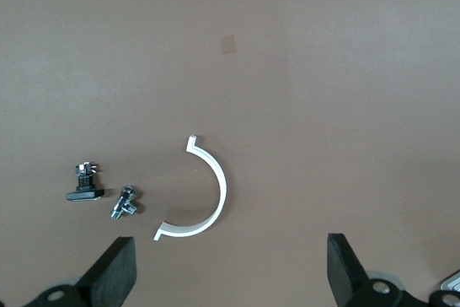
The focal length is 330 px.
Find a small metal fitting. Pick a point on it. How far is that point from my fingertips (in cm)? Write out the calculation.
Where the fingertips would meet: pixel (233, 242), depth ≈ 16.4 cm
Small metal fitting: pixel (125, 203), depth ≈ 57.1 cm
Forward = object depth − fingertip depth = 57.1 − 16.4 = 40.7 cm
Right of the fingertips ≈ -21.5 cm
Down from the fingertips ≈ 8.6 cm
Total distance = √(forward² + right² + down²) = √(40.7² + (-21.5)² + 8.6²) = 46.8 cm
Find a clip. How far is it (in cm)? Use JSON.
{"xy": [222, 186], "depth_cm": 56.1}
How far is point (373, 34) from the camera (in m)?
0.541
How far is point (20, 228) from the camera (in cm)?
59.3
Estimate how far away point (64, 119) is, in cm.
57.3
